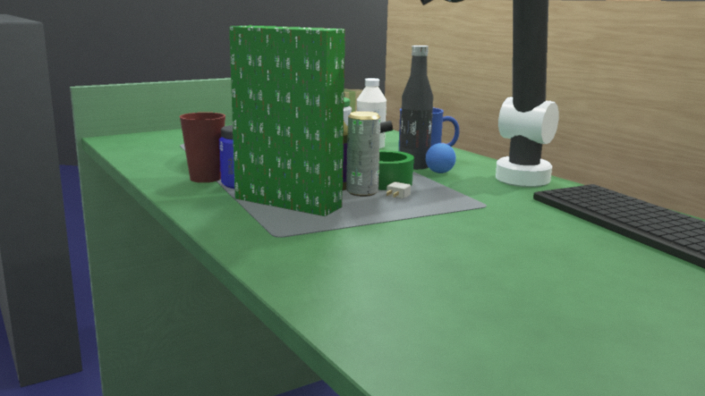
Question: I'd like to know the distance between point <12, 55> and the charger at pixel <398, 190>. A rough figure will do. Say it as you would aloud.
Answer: One thousand two hundred sixty-one millimetres.

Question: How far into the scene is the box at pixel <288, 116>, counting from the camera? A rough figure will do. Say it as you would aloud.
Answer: Nine hundred forty-six millimetres.

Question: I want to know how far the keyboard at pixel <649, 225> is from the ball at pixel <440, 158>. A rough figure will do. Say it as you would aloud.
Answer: Three hundred ninety-four millimetres.

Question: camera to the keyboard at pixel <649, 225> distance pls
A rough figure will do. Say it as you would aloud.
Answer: Nine hundred eight millimetres.

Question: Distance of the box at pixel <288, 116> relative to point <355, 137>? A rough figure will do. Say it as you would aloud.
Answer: One hundred thirty-five millimetres.

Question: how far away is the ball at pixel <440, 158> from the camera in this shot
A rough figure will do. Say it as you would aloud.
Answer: One thousand one hundred ninety-one millimetres.

